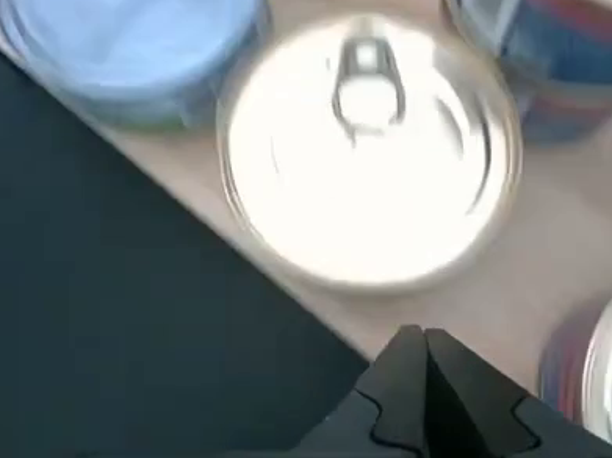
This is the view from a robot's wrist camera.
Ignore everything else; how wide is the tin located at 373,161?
8.6 cm
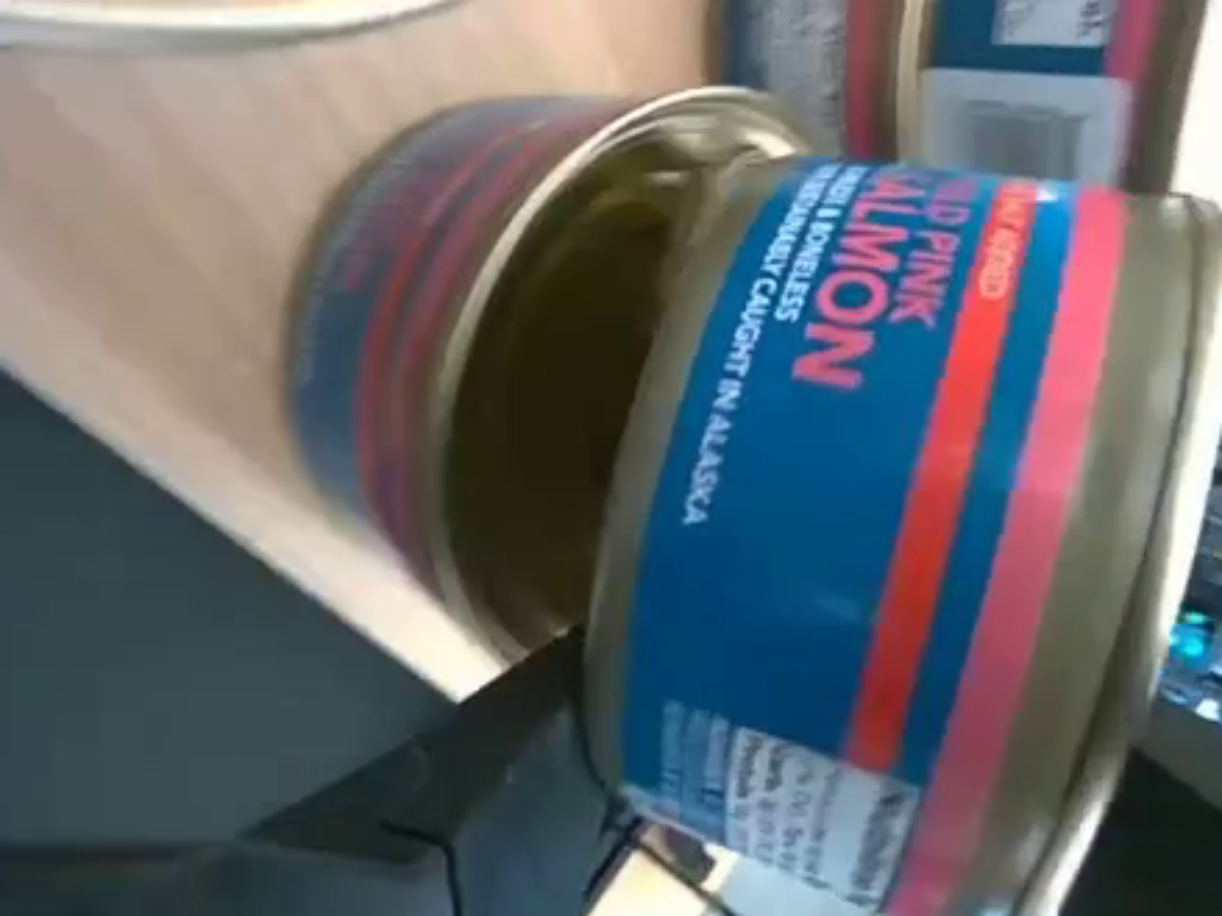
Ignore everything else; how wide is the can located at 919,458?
4.7 cm
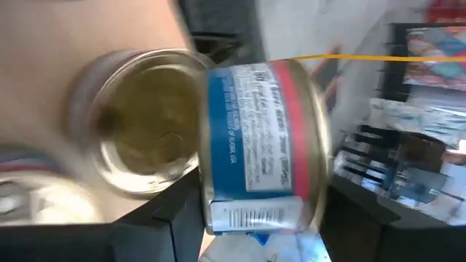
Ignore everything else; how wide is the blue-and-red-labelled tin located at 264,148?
4.3 cm
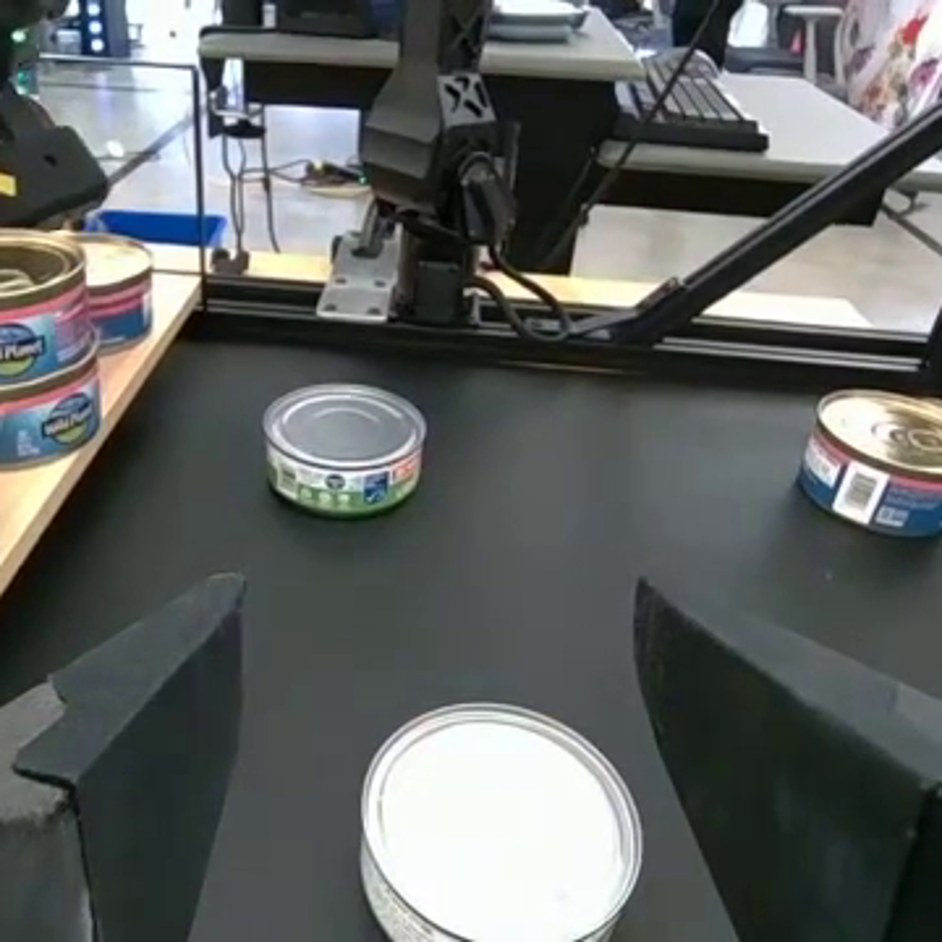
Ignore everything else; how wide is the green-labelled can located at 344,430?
7.9 cm
